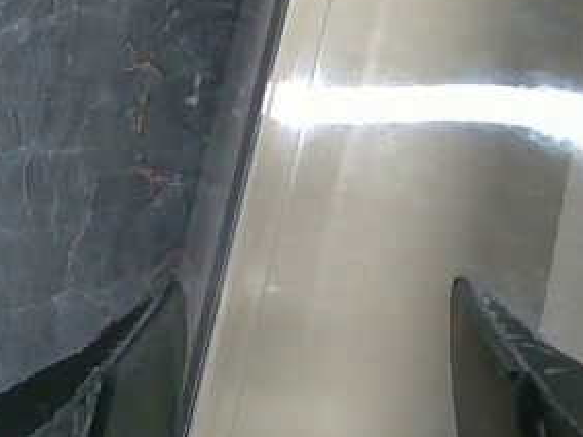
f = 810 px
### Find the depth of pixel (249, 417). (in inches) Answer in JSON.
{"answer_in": 7.7}

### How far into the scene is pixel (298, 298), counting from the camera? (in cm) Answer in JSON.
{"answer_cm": 20.0}

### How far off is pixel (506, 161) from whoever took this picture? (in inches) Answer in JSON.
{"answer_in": 8.5}

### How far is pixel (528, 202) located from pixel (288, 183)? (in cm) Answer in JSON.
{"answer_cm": 6.8}

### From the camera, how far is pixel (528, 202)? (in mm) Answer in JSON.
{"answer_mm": 218}

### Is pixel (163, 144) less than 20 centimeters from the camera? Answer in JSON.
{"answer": false}

